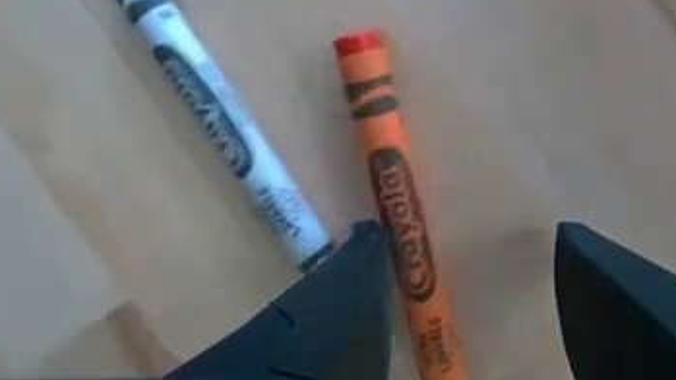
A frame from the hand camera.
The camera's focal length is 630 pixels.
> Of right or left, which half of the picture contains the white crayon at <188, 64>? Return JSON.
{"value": "left"}
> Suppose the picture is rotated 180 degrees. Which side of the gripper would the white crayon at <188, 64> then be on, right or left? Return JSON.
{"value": "right"}
